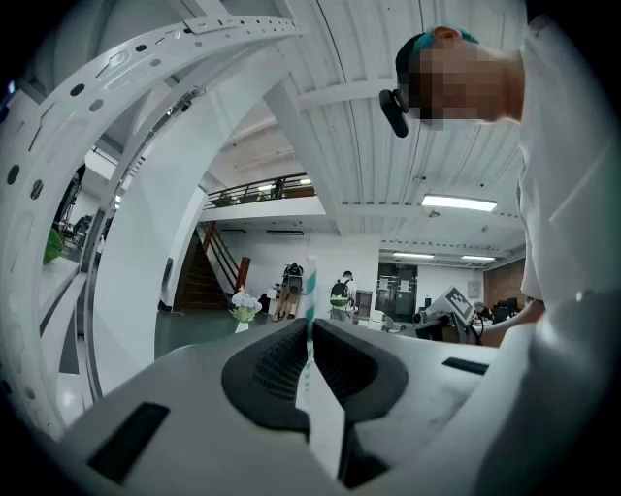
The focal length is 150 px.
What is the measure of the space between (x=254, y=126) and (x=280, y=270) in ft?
13.962

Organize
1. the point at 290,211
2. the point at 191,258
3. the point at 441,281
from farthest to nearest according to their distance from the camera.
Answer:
the point at 441,281 > the point at 290,211 > the point at 191,258

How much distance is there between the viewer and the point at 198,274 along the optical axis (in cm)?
282.6

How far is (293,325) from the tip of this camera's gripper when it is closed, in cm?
2.5

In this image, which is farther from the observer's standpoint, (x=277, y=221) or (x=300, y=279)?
(x=277, y=221)

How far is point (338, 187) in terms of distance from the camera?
2.388 m

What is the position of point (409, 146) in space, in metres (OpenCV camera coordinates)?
(1.185, -1.197, 1.336)

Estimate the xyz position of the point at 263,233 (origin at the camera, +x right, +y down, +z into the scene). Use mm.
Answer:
(-1446, -425, 4460)

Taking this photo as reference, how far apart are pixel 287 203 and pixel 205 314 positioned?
9.084ft

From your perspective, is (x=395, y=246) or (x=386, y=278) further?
(x=386, y=278)

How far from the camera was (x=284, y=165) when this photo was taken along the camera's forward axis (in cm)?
429.2

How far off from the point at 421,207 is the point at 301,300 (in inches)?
124.82

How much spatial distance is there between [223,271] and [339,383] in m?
4.088

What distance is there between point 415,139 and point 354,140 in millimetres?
718

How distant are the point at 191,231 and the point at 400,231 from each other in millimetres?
4425

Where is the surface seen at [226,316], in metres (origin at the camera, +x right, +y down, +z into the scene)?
(-1.591, 1.322, 2.445)

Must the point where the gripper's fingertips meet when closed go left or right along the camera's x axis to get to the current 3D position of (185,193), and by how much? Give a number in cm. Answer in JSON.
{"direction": "left", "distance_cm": 44.9}

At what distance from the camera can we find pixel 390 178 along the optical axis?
1913mm

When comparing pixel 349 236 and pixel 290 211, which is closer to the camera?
pixel 290 211

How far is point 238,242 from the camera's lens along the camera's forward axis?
15.190 ft

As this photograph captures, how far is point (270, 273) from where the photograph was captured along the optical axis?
397.6cm

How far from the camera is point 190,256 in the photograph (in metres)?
2.026

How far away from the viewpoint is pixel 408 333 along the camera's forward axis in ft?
0.556

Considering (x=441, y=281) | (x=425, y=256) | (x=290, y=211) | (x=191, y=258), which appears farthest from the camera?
(x=441, y=281)

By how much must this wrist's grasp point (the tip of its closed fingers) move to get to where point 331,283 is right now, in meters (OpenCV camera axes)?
(0.519, 0.825, 3.390)

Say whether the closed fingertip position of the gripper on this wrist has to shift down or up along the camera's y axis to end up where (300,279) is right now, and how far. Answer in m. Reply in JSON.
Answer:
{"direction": "down", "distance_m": 0.646}

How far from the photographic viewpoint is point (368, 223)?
10.928ft
